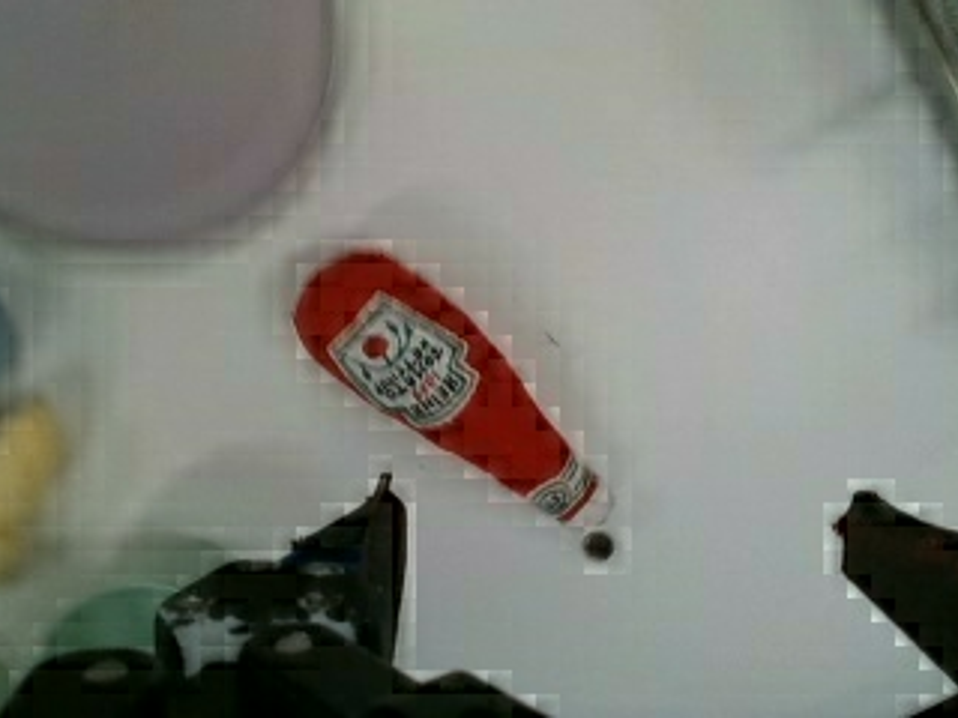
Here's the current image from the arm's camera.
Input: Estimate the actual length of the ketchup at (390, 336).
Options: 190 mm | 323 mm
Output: 190 mm
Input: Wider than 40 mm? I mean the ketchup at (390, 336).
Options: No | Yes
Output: Yes
